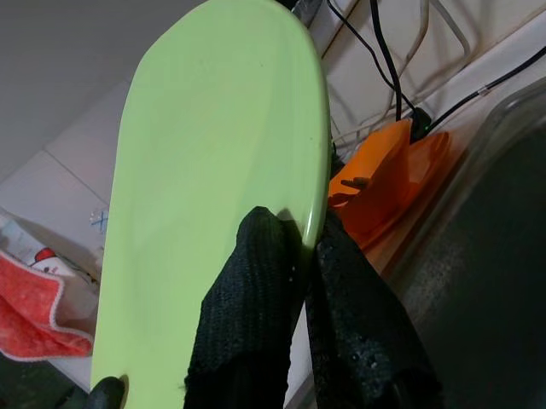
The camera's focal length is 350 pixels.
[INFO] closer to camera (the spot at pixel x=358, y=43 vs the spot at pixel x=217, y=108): The spot at pixel x=217, y=108
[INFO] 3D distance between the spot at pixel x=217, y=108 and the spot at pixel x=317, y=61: 7.0 cm
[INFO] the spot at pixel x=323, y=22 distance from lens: 49.3 cm
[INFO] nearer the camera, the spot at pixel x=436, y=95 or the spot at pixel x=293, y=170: The spot at pixel x=293, y=170
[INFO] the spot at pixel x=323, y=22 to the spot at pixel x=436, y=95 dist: 19.4 cm
